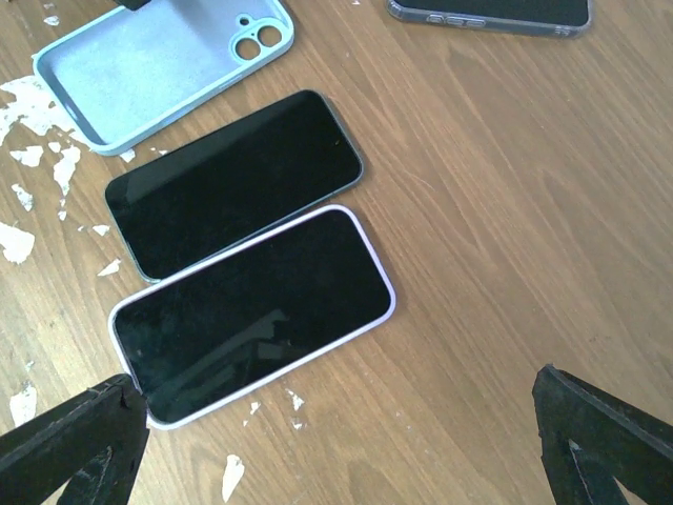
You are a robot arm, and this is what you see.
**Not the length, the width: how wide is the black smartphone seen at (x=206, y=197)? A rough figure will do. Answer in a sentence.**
I'd estimate 69 mm.

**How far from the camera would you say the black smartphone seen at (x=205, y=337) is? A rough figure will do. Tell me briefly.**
Around 223 mm.

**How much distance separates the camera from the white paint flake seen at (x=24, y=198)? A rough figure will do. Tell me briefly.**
Approximately 243 mm.

